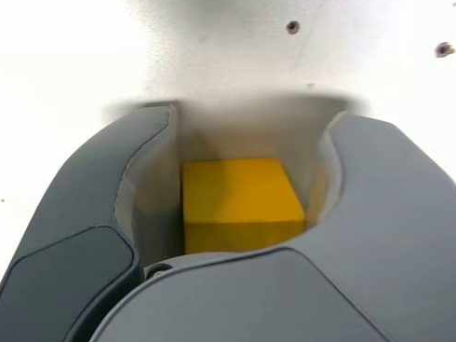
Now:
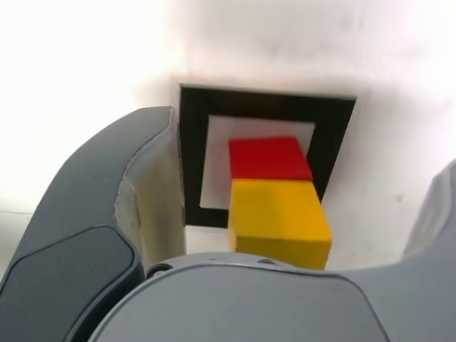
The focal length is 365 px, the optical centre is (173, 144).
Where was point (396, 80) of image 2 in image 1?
out of view
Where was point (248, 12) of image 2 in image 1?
out of view
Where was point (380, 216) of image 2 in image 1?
out of view
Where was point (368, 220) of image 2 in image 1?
out of view
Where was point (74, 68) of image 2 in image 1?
out of view
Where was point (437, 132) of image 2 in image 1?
out of view
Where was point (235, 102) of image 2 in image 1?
out of view
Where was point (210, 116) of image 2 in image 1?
out of view
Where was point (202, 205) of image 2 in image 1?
out of view
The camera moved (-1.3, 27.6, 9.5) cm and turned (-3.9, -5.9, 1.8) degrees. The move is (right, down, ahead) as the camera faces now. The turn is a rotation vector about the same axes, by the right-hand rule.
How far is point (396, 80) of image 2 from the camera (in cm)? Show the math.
Match in image 1: out of view, so can't triangulate
Depth ≈ 18.9 cm
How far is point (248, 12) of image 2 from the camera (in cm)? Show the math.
Match in image 1: out of view, so can't triangulate
Depth ≈ 17.7 cm
